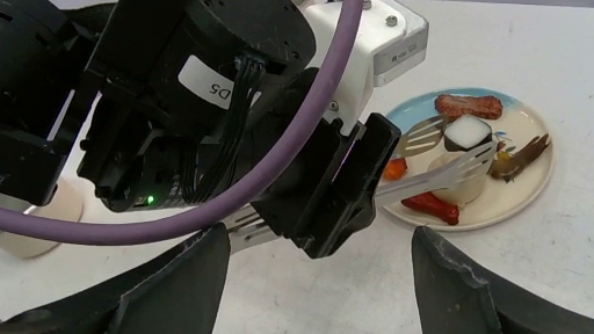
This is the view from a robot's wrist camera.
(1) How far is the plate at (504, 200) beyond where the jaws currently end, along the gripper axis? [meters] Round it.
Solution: Around 0.20 m to go.
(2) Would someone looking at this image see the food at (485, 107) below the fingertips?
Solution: No.
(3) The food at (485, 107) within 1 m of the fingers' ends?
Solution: Yes.
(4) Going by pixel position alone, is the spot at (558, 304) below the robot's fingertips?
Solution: Yes.
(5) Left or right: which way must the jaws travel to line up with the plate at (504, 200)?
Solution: Right for the plate at (504, 200).
